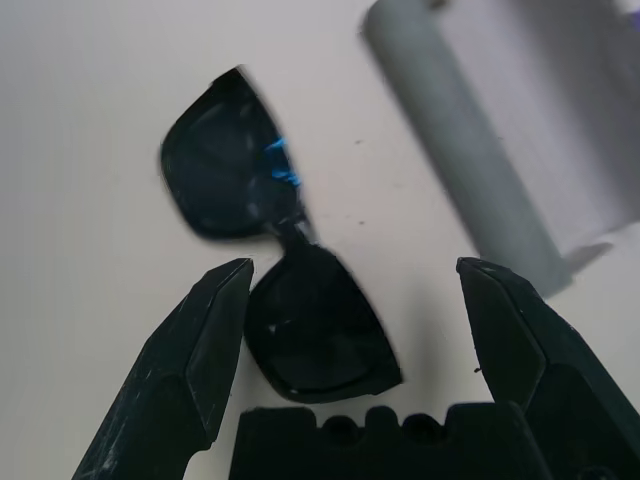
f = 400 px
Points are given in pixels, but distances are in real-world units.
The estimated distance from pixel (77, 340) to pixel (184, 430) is 4 inches.
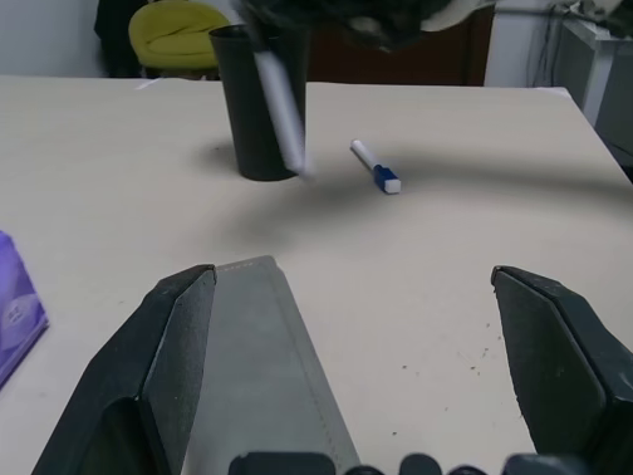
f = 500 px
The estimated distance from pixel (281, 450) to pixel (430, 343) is 4 inches.
